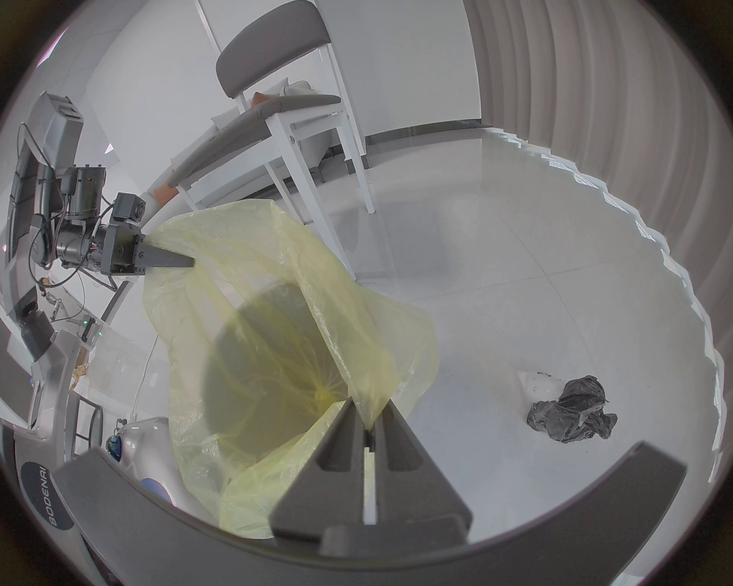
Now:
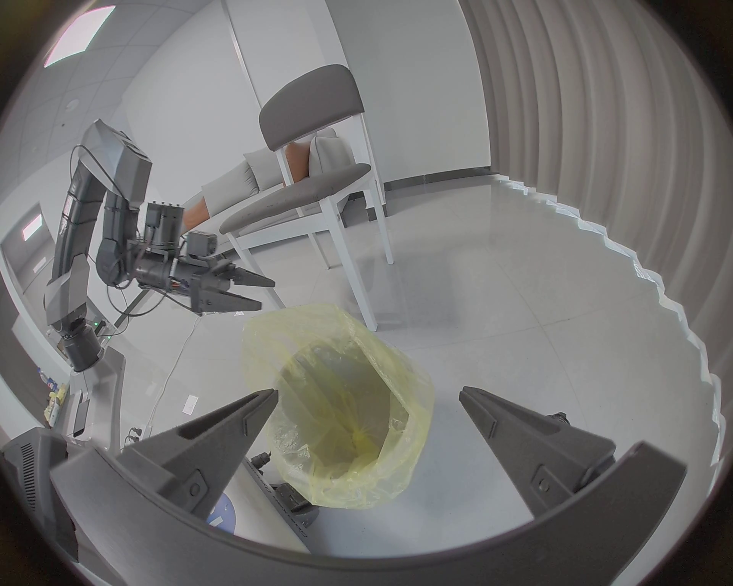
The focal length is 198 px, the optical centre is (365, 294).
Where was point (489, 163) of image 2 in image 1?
[480, 115]
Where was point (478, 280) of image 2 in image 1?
[472, 226]
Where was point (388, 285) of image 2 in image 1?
[368, 235]
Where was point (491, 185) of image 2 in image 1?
[483, 138]
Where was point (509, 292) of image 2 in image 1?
[507, 239]
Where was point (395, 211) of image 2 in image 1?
[377, 162]
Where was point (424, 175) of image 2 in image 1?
[409, 128]
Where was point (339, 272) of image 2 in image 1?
[315, 228]
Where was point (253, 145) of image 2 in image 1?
[222, 109]
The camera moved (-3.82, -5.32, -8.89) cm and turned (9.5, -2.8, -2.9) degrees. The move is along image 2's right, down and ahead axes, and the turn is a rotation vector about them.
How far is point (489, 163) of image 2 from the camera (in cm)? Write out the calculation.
Same point in image 1: (480, 115)
Lens distortion: too large to triangulate
Estimated depth: about 156.0 cm
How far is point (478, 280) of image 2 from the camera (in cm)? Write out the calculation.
Same point in image 1: (472, 226)
Lens distortion: too large to triangulate
Estimated depth: about 66.3 cm
